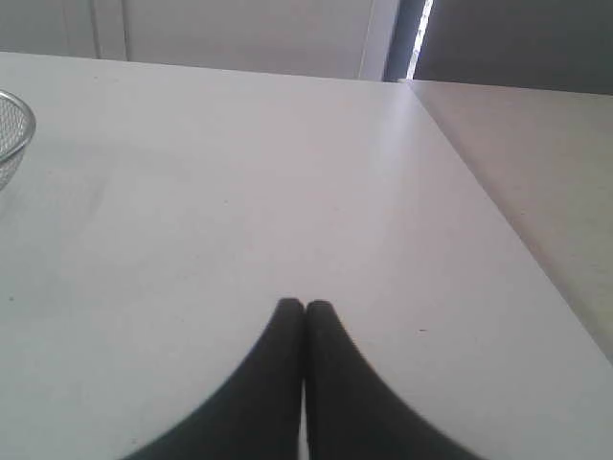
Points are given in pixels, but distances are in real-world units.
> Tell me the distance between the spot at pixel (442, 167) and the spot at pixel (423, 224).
0.117 metres
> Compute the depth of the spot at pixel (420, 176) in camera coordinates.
0.499 metres
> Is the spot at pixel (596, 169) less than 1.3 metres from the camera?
yep
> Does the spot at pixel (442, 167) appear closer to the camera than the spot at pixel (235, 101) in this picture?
yep
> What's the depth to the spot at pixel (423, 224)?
0.428 metres
